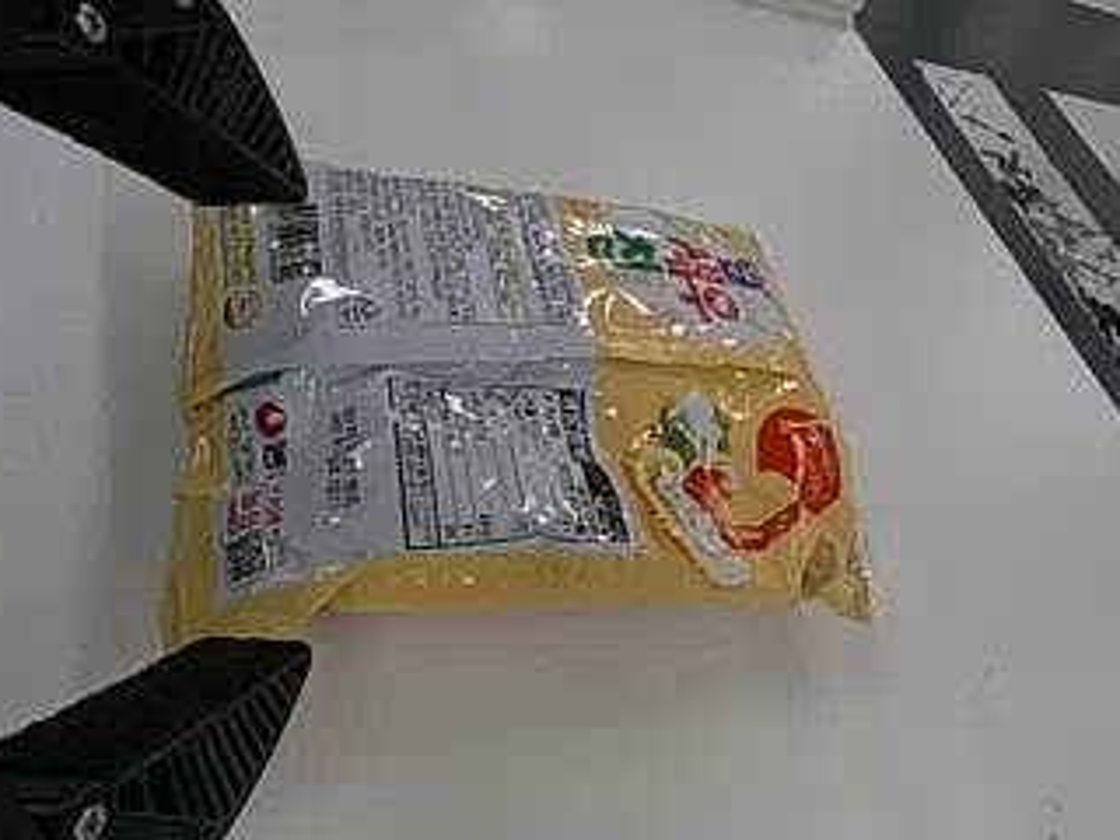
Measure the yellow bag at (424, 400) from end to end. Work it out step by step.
Physical size ≈ 21.3 cm
Edge pixels: (185, 410), (815, 384)
Apparent size = √((815 - 185)² + (410 - 384)²) = 631 px
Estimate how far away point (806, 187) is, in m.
0.464
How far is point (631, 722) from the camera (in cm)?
25.3
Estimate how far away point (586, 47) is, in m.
0.457
